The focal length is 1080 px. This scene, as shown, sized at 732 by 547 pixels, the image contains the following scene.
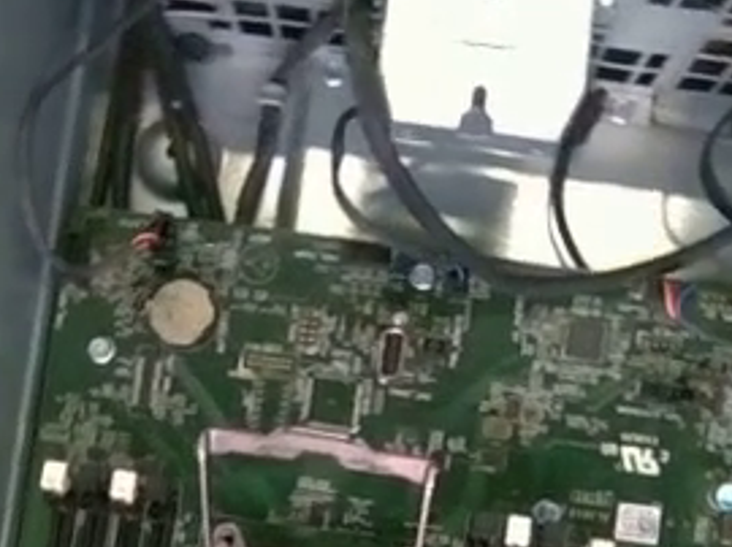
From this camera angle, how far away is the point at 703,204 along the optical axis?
350mm

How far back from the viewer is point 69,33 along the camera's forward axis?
1.088ft

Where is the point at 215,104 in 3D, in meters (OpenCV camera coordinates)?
(-0.049, -0.054, 0.366)

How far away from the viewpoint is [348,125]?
1.173 ft

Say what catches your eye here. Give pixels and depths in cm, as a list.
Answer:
- cpu cover [313,499]: 31.9 cm
- green board [657,396]: 32.3 cm

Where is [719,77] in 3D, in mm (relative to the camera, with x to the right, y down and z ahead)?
(108, -59, 337)

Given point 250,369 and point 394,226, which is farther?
point 394,226

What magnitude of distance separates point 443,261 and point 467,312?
0.02 metres

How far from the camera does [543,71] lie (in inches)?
10.22

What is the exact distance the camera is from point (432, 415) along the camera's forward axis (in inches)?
12.76

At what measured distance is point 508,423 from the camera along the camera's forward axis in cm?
32.1

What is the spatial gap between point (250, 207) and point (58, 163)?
6.0 cm

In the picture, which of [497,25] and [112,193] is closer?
[497,25]

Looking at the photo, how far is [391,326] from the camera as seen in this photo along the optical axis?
12.90 inches

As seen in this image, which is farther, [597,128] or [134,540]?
[597,128]

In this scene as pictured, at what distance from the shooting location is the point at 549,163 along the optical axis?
1.160 ft

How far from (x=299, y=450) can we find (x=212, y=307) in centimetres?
5.1

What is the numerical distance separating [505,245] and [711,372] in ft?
0.25
